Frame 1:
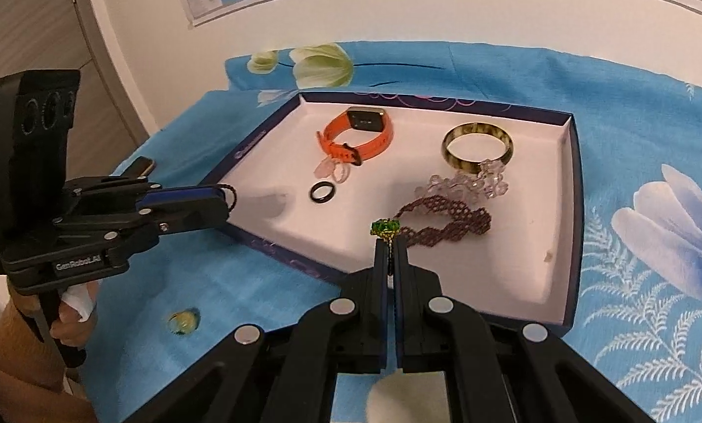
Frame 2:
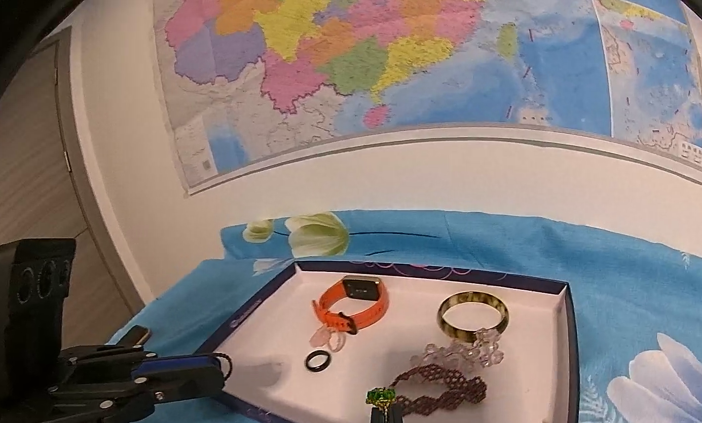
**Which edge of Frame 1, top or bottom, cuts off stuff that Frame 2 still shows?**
top

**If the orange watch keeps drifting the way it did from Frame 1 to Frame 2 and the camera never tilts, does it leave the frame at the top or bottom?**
bottom

